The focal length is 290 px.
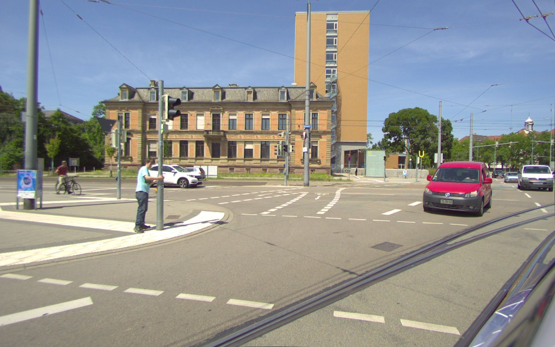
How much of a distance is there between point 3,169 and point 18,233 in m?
47.7

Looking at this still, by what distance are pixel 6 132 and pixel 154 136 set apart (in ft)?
71.5

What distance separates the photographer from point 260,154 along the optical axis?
4445 cm

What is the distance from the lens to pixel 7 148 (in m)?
40.9

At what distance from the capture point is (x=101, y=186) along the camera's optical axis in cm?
2085

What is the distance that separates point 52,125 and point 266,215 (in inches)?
2020

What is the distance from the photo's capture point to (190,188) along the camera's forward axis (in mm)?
18793

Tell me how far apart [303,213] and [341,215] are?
1238 millimetres

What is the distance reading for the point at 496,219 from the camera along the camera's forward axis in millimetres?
8553

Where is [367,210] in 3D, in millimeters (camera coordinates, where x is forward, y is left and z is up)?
(10128, -3304, -1381)

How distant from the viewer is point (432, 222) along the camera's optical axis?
8054 mm

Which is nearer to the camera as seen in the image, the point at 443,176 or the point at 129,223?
the point at 129,223

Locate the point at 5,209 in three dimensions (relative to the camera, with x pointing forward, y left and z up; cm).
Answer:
(914, 856, -121)

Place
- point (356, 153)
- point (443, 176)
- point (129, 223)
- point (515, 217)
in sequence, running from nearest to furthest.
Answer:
point (129, 223) → point (515, 217) → point (443, 176) → point (356, 153)

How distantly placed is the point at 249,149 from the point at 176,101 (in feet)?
144

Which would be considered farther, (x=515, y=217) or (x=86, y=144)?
(x=86, y=144)

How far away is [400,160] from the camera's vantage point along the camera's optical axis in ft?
262

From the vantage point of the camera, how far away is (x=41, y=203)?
35.8 ft

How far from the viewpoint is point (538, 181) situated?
21.2 metres

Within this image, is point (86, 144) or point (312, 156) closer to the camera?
point (312, 156)

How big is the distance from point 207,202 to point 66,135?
4619 centimetres

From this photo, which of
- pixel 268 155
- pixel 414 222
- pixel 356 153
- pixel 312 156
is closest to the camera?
pixel 414 222

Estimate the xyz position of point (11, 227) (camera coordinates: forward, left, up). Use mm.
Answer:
(6640, 6060, -1277)
